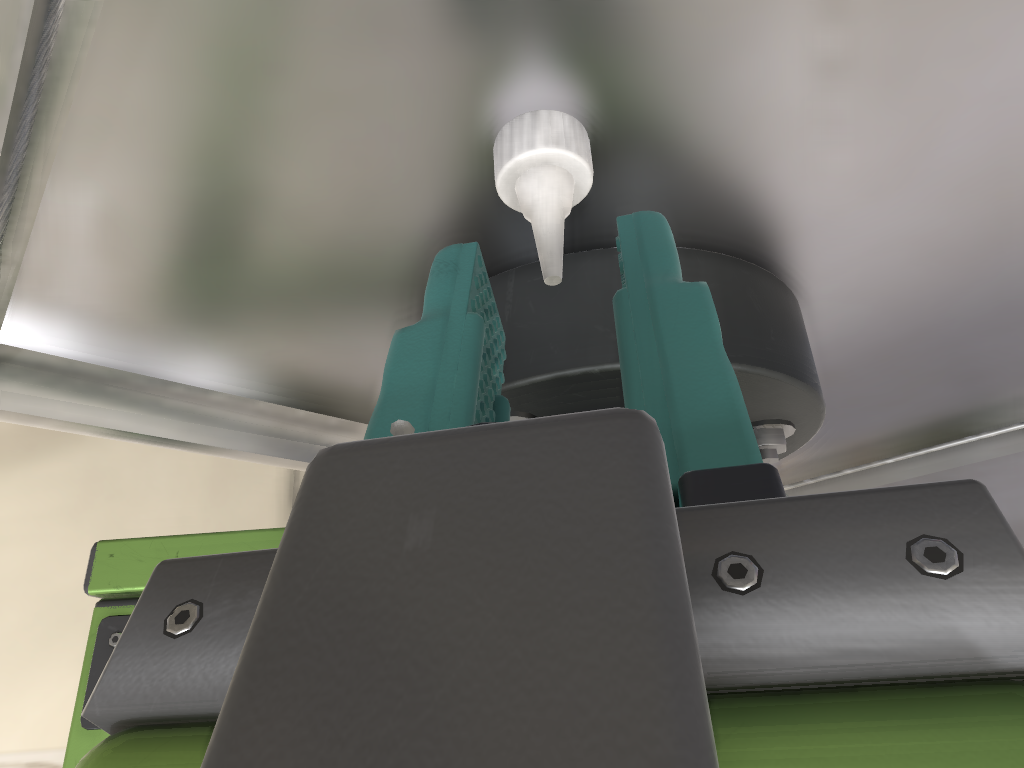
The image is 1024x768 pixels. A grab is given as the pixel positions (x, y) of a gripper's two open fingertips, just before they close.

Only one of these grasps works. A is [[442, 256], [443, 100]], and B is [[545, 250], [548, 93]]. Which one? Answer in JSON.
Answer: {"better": "B", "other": "misses"}

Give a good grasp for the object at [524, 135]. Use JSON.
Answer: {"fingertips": [[468, 188], [620, 171]]}

